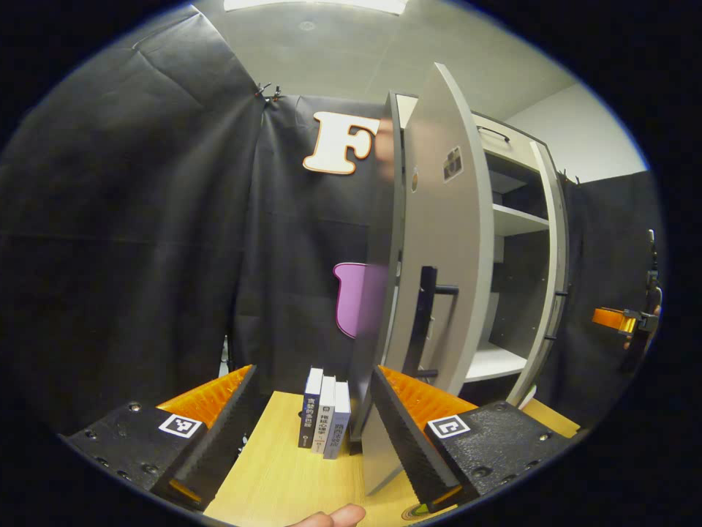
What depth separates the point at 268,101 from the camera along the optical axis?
709 mm

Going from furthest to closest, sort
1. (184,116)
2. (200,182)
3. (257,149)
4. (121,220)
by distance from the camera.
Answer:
(257,149), (200,182), (184,116), (121,220)

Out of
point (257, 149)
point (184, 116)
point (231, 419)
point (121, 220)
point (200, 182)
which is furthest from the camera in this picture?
point (257, 149)

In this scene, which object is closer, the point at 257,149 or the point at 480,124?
the point at 480,124

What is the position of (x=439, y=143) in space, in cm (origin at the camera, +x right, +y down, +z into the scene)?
(11.8, -17.0, 24.5)

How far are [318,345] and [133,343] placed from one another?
1.923ft

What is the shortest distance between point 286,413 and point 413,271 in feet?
2.251

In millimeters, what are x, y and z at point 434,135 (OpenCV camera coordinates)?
(119, -193, 256)

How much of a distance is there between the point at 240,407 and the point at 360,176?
30.75 inches

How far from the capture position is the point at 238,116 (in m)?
0.520

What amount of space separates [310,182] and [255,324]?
1.825ft

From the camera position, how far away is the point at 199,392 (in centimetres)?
8.5

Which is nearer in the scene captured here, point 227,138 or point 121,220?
point 121,220

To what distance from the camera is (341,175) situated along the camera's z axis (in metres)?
0.735

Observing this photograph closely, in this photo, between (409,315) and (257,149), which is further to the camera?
(257,149)

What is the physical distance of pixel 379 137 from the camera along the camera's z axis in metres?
0.595

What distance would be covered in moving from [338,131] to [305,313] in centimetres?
74.3

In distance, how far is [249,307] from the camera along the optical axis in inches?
26.08

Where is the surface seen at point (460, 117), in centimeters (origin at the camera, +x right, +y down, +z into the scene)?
(12.1, -16.9, 17.8)

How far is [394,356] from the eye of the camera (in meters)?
0.351

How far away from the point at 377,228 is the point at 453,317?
0.387 m

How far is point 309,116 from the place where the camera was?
722mm

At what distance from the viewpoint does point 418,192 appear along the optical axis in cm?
33.5
